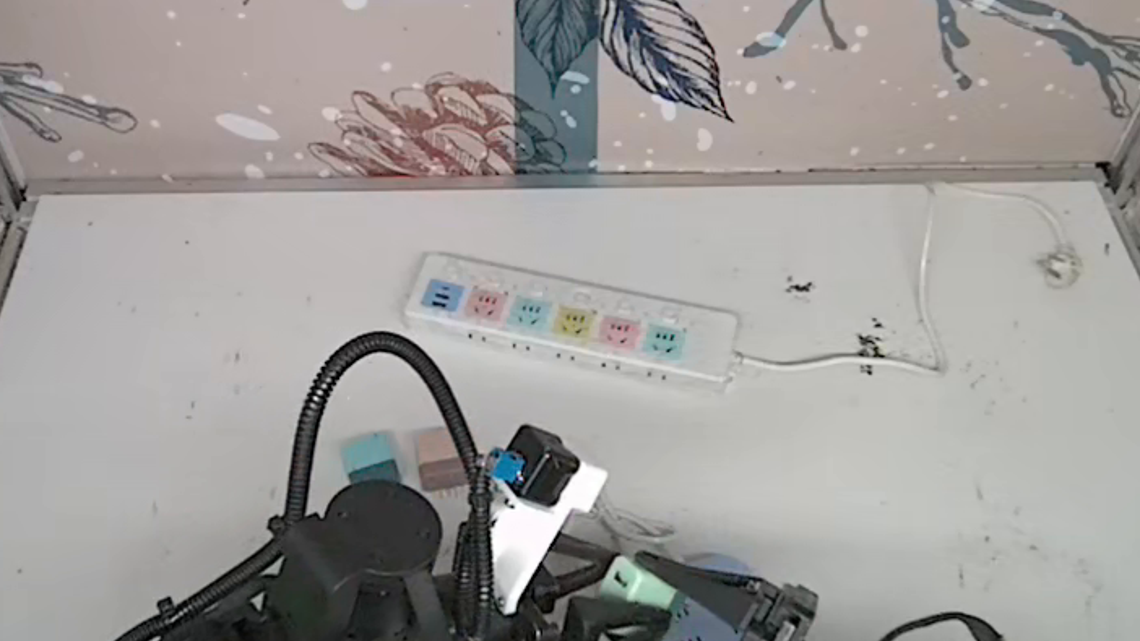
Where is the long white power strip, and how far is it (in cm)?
(564, 317), 108.8 cm
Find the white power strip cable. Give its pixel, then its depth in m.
(991, 193), 1.200 m
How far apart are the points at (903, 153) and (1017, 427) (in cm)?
33.9
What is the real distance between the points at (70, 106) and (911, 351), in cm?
86.4
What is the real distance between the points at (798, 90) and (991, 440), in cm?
39.6
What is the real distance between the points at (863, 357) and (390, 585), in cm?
67.1
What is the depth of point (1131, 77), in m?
1.186
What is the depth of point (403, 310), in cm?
110.0
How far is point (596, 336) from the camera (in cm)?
107.3
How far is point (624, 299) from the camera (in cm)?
110.8
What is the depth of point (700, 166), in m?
1.264
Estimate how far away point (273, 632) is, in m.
0.577
